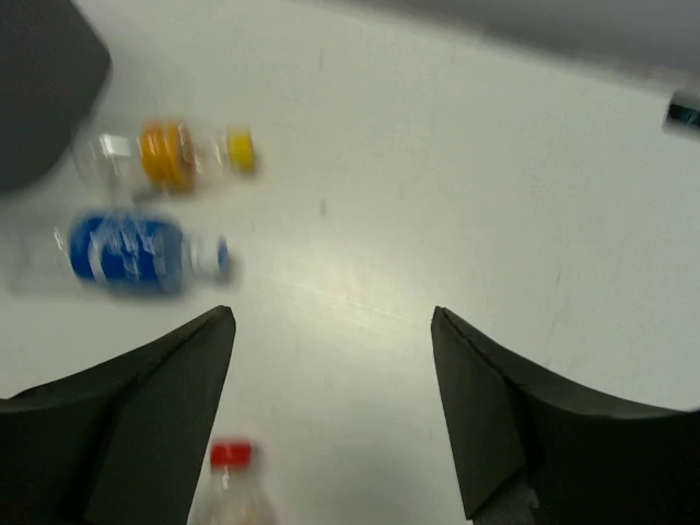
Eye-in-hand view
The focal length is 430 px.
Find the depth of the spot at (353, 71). Approximately 44.1 centimetres
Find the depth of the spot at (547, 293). Approximately 37.4 centimetres
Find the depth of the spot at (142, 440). Approximately 8.7 centimetres
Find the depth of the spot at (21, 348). Approximately 38.8 centimetres
